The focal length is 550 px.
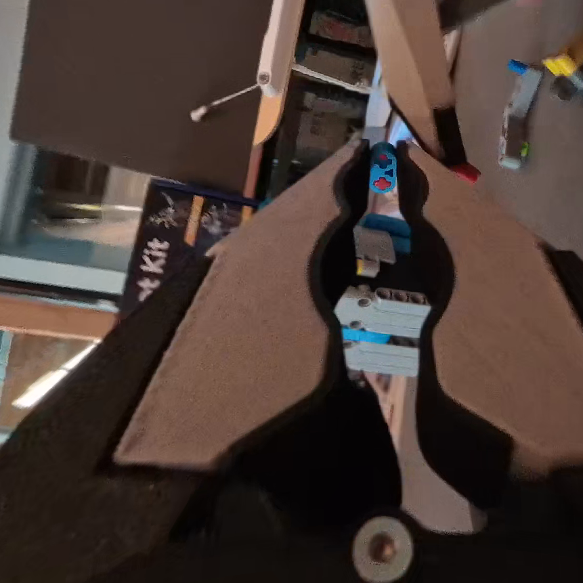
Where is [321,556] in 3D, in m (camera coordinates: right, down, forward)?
(0.004, 0.024, 0.057)

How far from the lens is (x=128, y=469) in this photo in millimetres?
71

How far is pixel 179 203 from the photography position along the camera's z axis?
54.3 centimetres

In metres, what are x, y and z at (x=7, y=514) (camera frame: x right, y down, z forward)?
(-0.029, 0.022, 0.069)

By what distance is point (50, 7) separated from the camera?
599 millimetres

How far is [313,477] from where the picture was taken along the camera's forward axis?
0.08 metres

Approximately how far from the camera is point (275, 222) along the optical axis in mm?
103

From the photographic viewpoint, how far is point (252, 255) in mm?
97

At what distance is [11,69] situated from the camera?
3.73m

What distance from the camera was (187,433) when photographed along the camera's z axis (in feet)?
0.24

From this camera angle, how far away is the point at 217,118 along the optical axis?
55.9 cm
